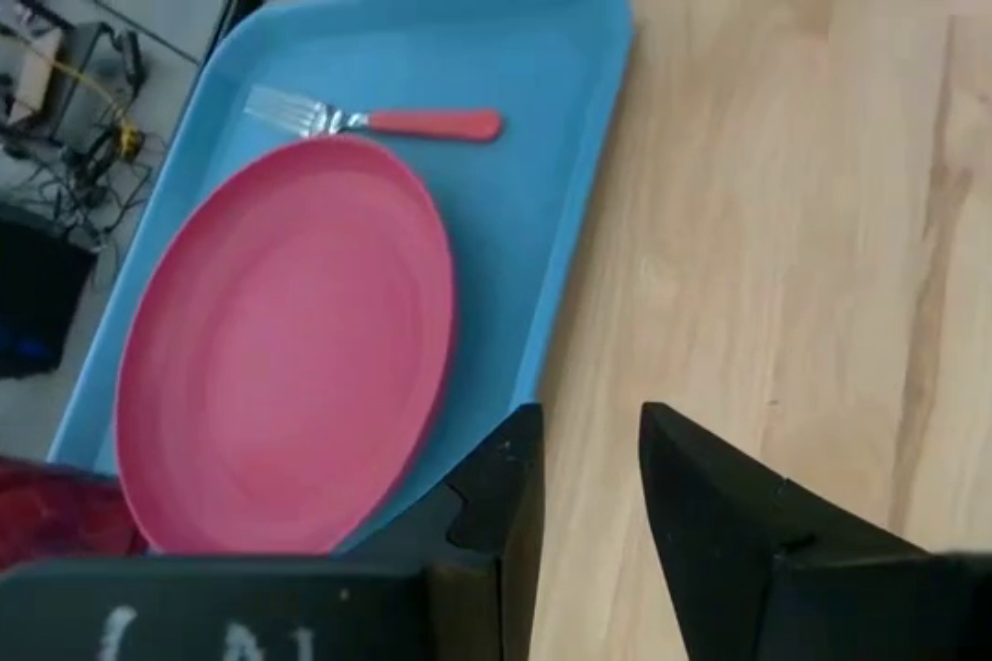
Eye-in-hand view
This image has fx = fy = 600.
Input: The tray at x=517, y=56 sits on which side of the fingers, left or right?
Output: left
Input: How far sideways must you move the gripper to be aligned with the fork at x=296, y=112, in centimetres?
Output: left: 18.7 centimetres
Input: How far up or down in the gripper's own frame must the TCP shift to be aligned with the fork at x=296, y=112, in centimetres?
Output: up: 6.2 centimetres
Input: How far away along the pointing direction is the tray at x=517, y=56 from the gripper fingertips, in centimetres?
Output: 28.9 centimetres
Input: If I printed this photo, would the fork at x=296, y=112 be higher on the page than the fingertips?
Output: yes
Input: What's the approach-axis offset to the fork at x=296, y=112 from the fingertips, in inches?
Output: 14.1 inches
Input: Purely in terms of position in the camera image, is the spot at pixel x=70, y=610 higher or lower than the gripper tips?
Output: lower
